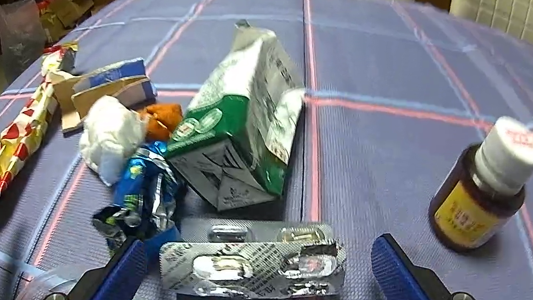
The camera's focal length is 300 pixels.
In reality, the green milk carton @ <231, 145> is 0.058 m wide.
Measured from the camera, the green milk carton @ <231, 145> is 0.117 m away.
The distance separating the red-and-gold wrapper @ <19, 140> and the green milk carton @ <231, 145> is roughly 0.181 m.
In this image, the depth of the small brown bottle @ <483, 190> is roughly 0.108 m.
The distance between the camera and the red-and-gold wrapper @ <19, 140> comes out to 0.173 m.
